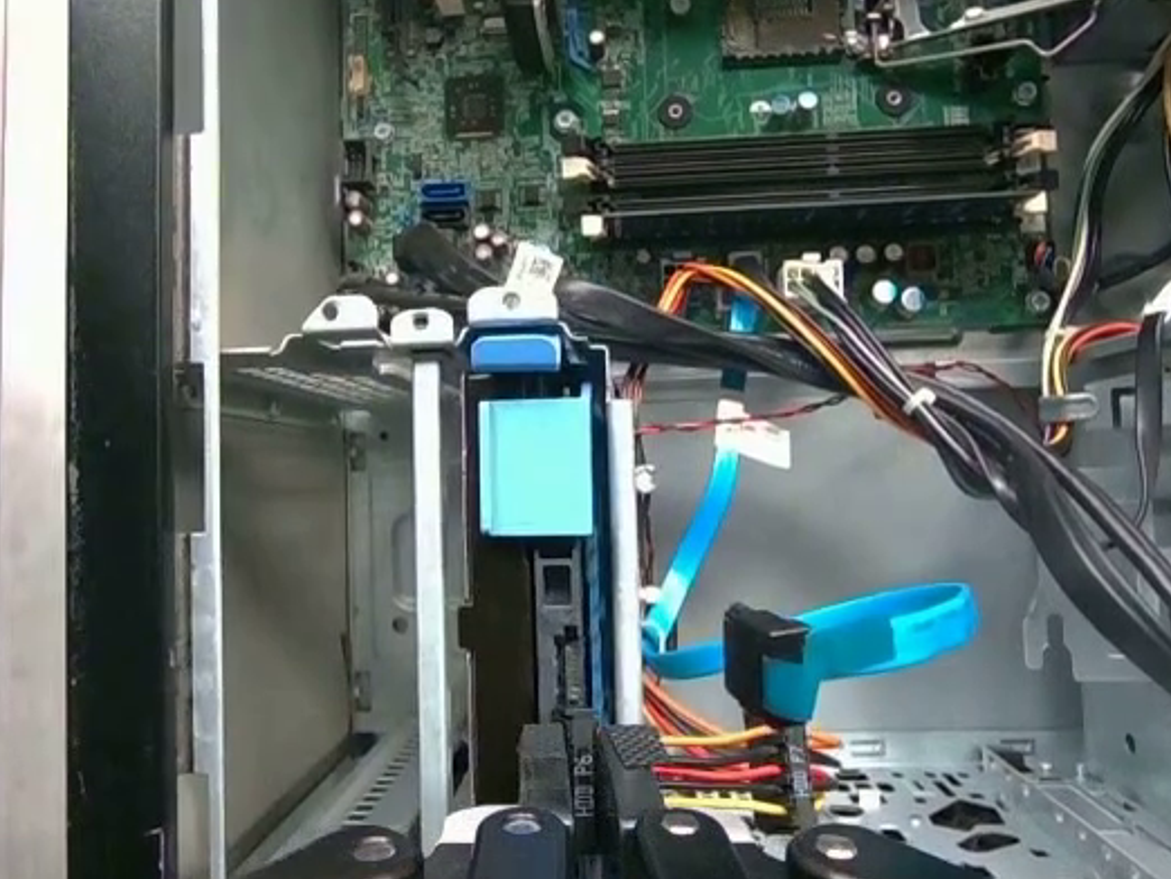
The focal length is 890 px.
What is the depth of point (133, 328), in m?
0.17
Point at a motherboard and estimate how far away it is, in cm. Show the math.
Pixel: (640, 75)
Opposite edges: (344, 108), (1044, 108)
Size in pixels = 1044 - 344 = 700 px
Actual size ~ 24.8 cm
Distance = focal length * actual size / size in pixels = 890 * 24.8 / 700 = 31.5 cm
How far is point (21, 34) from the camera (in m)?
0.37
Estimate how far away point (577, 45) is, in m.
0.31
